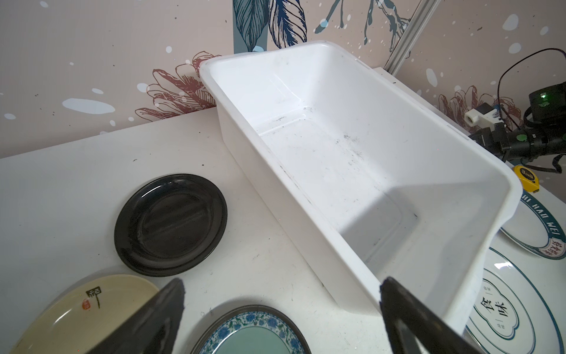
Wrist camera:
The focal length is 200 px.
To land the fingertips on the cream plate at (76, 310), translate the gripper 236mm to the left, 149mm down and 81mm forward.
